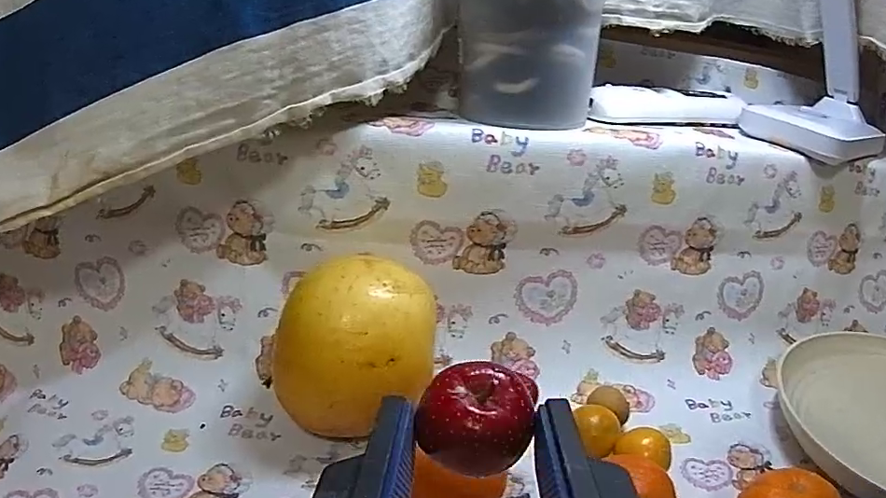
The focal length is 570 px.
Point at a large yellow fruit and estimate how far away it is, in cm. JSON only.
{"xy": [354, 339], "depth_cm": 23.7}
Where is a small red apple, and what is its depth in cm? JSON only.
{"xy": [473, 419], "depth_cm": 11.2}
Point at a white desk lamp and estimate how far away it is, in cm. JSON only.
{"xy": [831, 132], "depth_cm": 30.9}
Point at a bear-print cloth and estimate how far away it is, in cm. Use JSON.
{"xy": [48, 398], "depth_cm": 26.8}
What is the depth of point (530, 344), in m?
0.331
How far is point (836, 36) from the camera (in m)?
0.336
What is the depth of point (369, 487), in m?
0.086
